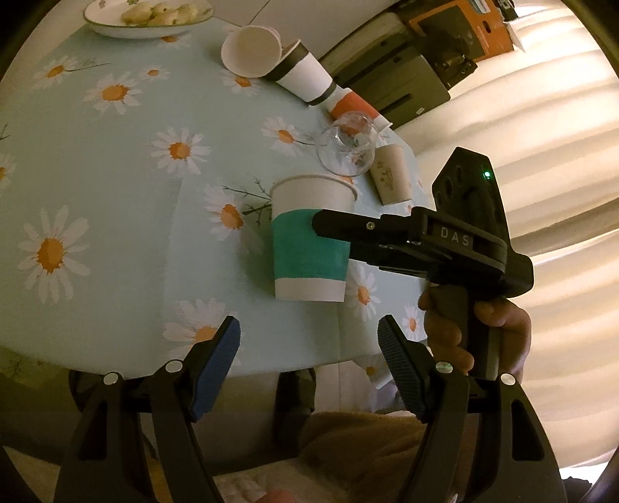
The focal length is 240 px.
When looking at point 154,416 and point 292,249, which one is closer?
point 154,416

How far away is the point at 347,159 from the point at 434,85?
0.991m

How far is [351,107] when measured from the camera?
0.307m

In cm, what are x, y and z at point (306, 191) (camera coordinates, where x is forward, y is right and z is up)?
(16.6, -0.3, 4.8)

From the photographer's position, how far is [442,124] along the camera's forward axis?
95.9 centimetres

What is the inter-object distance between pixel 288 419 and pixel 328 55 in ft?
5.825

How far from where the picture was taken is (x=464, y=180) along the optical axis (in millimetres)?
153

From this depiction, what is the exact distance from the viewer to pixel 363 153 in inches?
12.09

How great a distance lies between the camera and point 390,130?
52.6 cm

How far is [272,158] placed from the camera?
236 mm

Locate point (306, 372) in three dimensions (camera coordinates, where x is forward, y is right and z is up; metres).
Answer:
(0.635, -0.011, -0.326)

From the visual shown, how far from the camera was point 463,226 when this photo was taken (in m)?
0.117

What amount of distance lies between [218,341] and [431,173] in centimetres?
120.4

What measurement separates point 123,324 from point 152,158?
128 millimetres

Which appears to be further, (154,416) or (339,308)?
(339,308)

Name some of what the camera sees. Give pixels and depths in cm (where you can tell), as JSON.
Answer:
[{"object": "plate", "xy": [115, 28]}, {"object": "orange cup", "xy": [354, 106], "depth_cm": 30.5}, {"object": "white cup", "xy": [253, 50]}, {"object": "table", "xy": [115, 163], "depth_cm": 12.6}, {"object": "clear glass", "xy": [348, 149]}, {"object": "brown cup", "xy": [391, 179], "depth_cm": 33.0}]

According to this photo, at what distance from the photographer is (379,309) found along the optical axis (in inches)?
11.59

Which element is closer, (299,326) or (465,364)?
(465,364)
